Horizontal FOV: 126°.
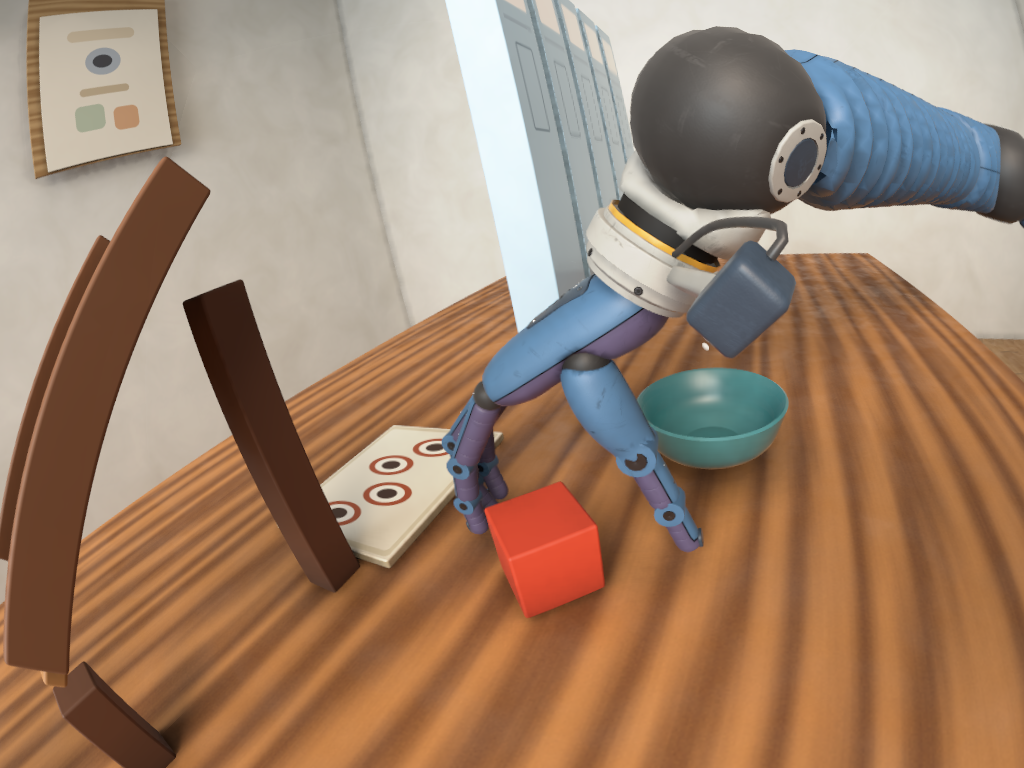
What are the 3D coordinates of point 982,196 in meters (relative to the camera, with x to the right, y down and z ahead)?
(0.435, -0.173, 0.247)

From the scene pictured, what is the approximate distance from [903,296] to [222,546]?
97.3 centimetres

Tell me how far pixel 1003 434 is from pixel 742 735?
1.141 feet

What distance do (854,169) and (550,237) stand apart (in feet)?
1.17

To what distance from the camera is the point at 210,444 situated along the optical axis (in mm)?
2017

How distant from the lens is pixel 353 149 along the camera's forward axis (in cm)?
282.2

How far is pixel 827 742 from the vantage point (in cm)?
12.4

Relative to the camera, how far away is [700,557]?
251 mm

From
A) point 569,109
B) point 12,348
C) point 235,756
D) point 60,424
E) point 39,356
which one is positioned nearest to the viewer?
point 60,424

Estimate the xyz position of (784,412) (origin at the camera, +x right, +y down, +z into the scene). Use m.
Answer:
(0.192, 0.020, 0.290)

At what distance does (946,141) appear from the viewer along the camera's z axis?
18.3cm

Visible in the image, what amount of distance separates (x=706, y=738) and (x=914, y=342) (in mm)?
533

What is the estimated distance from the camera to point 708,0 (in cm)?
167.0

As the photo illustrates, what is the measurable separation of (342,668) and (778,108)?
13.20 inches

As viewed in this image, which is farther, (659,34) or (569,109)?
(659,34)

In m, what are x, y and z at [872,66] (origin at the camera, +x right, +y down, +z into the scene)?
(1.799, -1.585, 1.443)

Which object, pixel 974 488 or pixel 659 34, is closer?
pixel 974 488

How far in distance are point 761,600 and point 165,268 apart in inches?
12.64

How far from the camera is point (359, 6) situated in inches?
95.32

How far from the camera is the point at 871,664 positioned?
0.15m

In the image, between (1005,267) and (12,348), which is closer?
(12,348)

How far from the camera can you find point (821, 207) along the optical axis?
0.662 feet

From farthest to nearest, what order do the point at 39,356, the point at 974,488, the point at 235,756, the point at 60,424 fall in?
1. the point at 39,356
2. the point at 974,488
3. the point at 235,756
4. the point at 60,424
